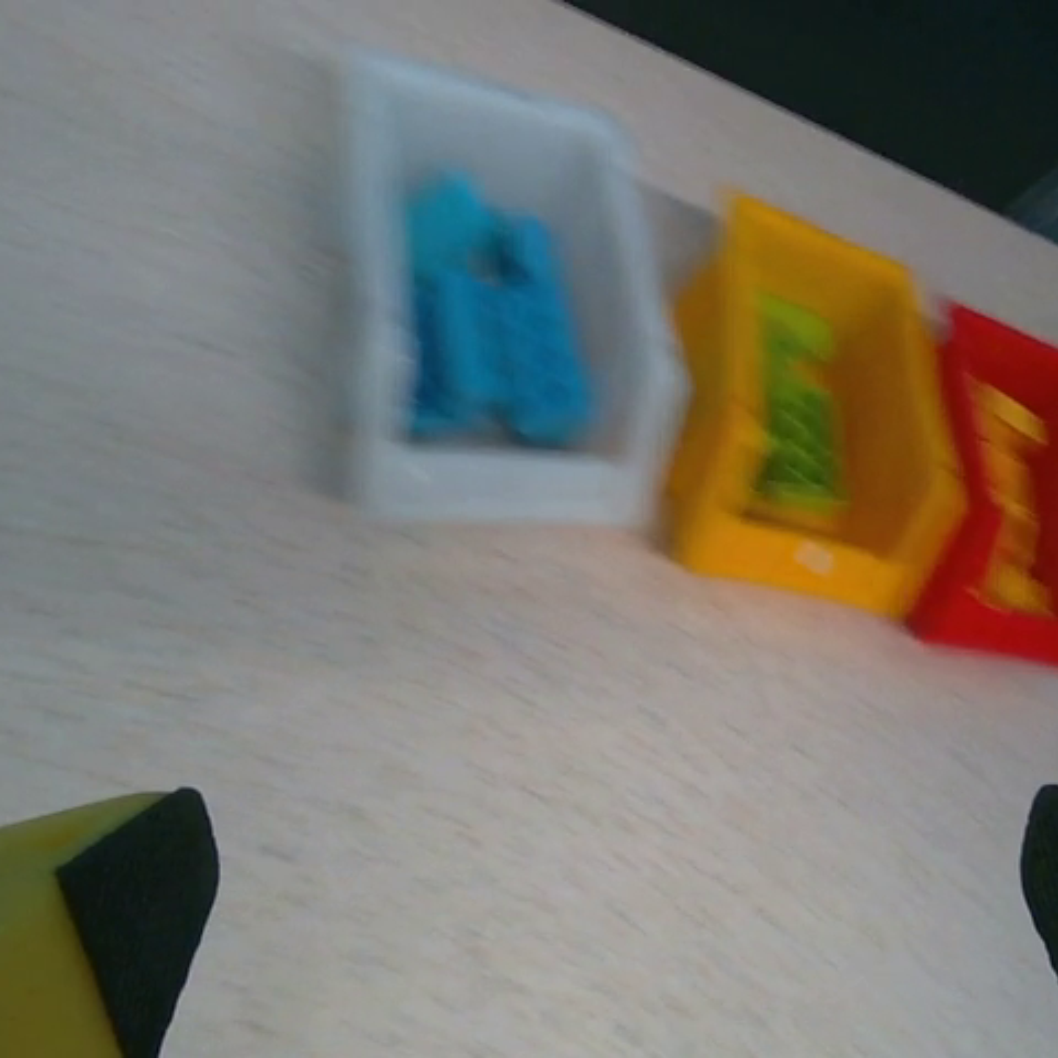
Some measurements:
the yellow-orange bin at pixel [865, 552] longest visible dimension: 17.9cm
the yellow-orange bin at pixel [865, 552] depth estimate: 40.0cm
